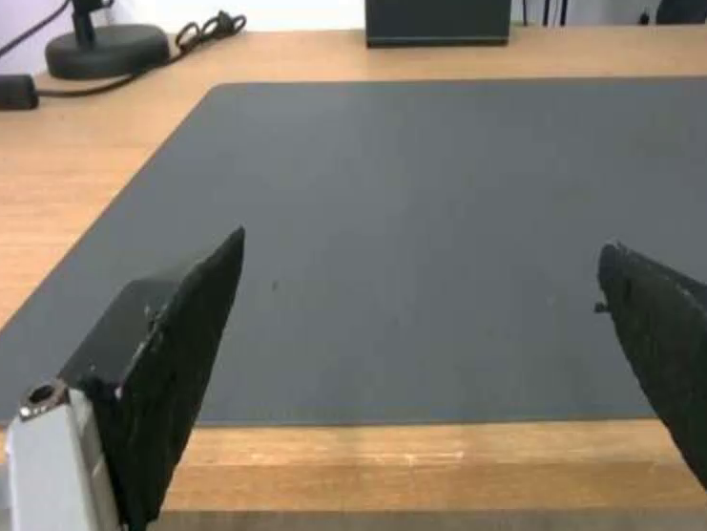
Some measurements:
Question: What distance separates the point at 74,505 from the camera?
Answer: Close to 6.6 centimetres.

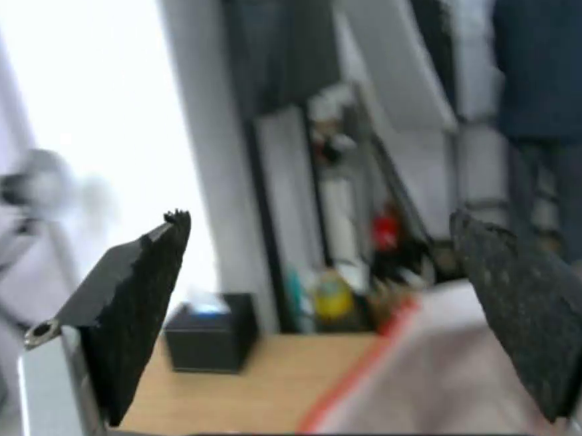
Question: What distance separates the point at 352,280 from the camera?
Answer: Close to 120.4 centimetres.

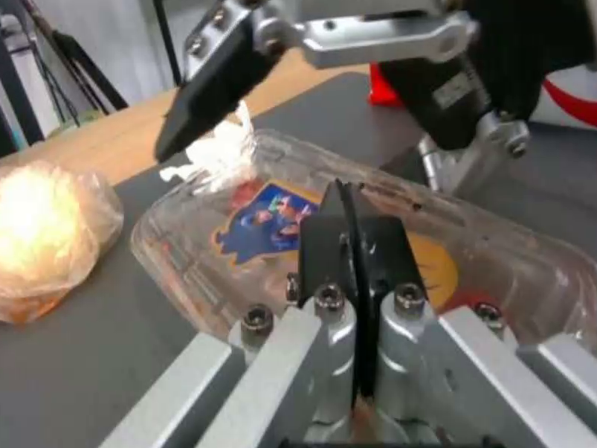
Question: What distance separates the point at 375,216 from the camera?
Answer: Close to 12.7 centimetres.

